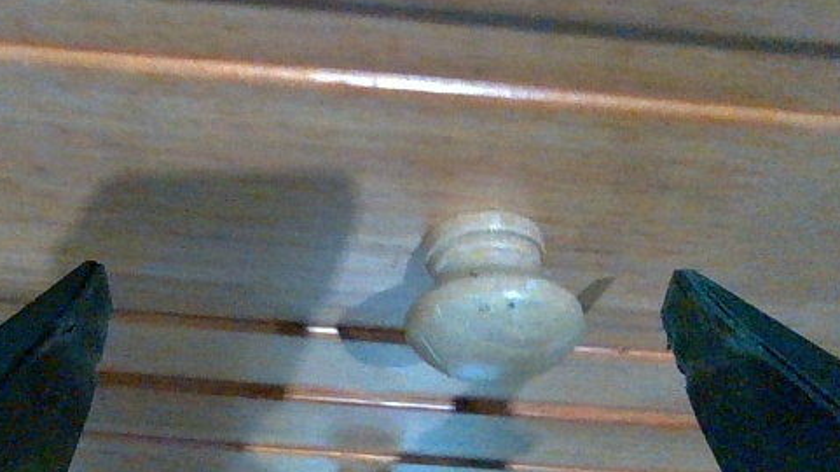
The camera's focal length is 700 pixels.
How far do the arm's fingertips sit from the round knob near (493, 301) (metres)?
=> approximately 0.018 m
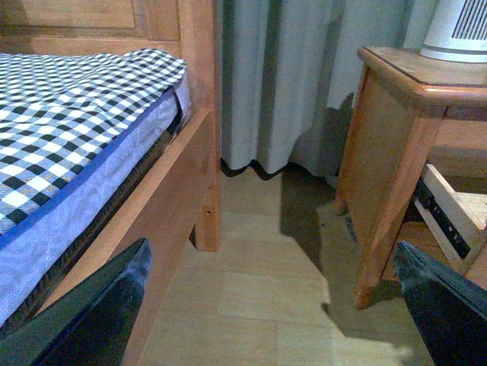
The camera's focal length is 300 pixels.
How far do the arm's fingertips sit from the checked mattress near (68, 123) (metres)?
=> approximately 0.241 m
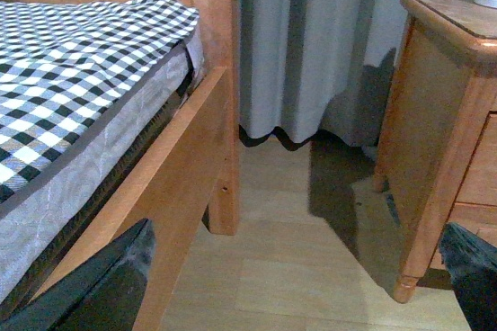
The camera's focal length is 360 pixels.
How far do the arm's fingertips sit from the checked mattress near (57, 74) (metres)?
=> approximately 0.261 m
